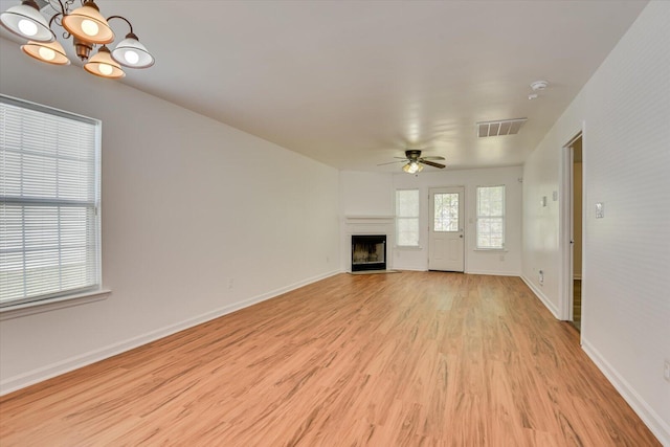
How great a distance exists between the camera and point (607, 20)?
206 centimetres

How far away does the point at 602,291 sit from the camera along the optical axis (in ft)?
8.79

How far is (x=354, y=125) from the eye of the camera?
167 inches

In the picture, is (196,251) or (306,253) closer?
(196,251)

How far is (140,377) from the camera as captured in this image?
8.41 ft

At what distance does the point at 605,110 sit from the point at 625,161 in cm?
61

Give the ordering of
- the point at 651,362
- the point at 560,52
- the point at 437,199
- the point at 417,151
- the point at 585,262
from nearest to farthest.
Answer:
the point at 651,362 → the point at 560,52 → the point at 585,262 → the point at 417,151 → the point at 437,199

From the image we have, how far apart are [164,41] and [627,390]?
398cm

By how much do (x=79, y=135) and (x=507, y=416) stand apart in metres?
3.85

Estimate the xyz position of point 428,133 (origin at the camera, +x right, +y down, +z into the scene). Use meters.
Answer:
(1.31, -1.26, 4.59)

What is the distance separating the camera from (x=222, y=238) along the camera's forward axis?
4242mm

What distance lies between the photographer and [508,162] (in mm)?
6859

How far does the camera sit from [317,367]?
274cm

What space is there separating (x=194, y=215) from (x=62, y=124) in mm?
1488

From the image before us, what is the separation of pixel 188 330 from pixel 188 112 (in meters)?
2.48

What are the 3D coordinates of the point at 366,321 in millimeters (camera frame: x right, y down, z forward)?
(388, 1196, 3973)

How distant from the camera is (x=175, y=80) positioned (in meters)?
2.97

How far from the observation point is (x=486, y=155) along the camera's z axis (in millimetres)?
6031

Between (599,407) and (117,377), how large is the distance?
11.3 ft

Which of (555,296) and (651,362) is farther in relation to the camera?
(555,296)

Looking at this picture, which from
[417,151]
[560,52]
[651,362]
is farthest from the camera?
[417,151]

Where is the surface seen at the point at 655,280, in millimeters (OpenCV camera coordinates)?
(1843, 325, 1878)

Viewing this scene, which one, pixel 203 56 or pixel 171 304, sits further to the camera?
pixel 171 304
